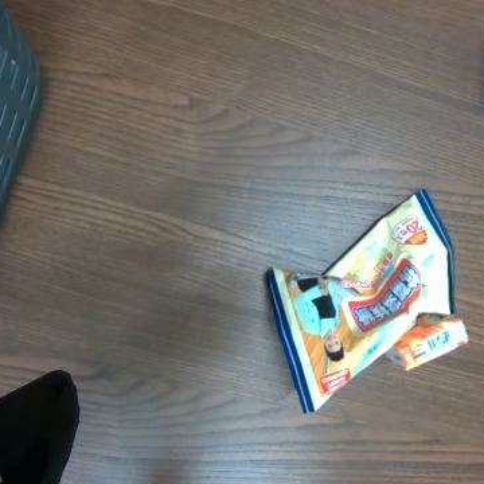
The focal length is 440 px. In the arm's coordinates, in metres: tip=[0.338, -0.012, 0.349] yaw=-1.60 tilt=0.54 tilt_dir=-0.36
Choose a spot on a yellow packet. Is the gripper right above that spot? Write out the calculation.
Yellow packet: pixel (347, 309)
Where the gripper would land: (230, 293)
Gap right in the image ≈ 0.108 m
Gap up in the image ≈ -0.013 m
Image right, in the arm's axes = (cos(yaw), sin(yaw)) = (cos(-1.60), sin(-1.60)) = (-0.029, -1.000)
Image up, in the arm's axes = (-sin(yaw), cos(yaw)) = (1.000, -0.029)
Move = gap right × image right + gap up × image up = 0.108 × (-0.029, -1.000) + (-0.013) × (1.000, -0.029) = (-0.016, -0.108) m
Target = tip + move = (0.338, -0.012) + (-0.016, -0.108) = (0.322, -0.120) m
Length of the move = √((-0.016)² + (-0.108)²) = 0.109 m
Lined up (within 0.02 m)? 0.109 ≥ 0.02, so no
